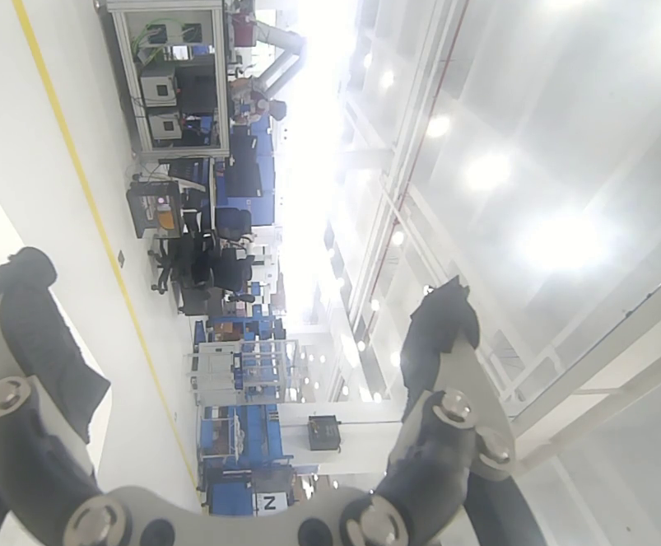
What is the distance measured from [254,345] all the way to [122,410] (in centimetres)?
382.8

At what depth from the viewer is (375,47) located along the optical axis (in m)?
6.280

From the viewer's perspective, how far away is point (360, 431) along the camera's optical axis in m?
6.863

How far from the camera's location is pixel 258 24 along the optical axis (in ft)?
10.523

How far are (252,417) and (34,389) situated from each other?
684.3cm

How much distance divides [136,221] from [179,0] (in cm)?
170.3

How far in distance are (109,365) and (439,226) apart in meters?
5.205

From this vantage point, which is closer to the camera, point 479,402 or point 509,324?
point 479,402

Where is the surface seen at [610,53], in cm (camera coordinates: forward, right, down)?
(385.8, 229.9, -188.8)

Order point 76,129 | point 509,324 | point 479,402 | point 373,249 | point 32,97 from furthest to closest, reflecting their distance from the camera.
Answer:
point 373,249, point 509,324, point 76,129, point 32,97, point 479,402

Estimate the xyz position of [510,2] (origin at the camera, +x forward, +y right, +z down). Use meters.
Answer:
(4.711, 1.883, -3.001)

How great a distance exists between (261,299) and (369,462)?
3366 millimetres

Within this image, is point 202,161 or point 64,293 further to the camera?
point 202,161

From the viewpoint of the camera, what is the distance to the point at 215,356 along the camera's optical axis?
5694mm

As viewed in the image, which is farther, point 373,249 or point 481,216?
point 373,249

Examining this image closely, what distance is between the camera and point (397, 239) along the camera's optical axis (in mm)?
7192

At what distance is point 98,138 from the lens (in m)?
2.245

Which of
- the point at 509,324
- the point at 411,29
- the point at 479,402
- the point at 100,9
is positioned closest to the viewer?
the point at 479,402

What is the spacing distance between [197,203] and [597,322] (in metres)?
4.179

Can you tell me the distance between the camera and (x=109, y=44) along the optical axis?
2523mm

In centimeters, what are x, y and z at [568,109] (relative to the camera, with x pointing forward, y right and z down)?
(426.2, 220.4, -158.2)

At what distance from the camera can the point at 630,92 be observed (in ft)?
12.336

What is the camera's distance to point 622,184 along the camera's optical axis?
12.877 ft
